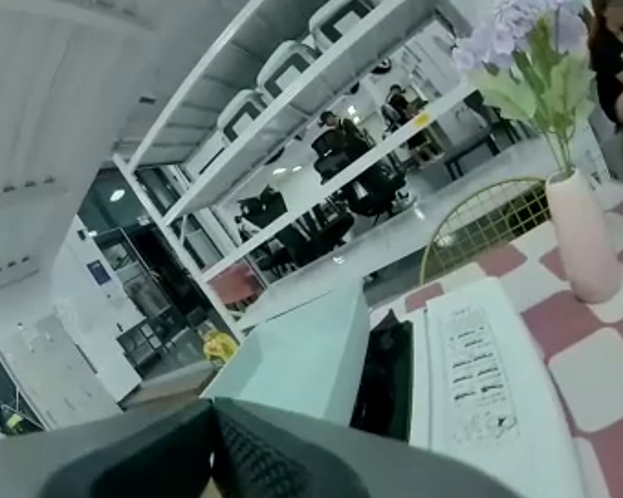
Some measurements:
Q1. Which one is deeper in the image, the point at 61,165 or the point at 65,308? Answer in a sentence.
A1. That would be the point at 65,308.

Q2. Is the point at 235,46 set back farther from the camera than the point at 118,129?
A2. no

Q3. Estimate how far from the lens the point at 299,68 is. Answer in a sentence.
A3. Its depth is about 3.7 ft.

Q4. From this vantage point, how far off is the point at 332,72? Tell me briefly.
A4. Roughly 3.8 ft.

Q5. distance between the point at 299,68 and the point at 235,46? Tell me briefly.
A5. roughly 1.1 ft

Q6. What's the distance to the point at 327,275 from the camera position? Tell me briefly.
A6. About 4.6 ft.

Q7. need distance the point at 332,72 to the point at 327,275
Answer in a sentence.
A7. I'd say 3.1 ft.

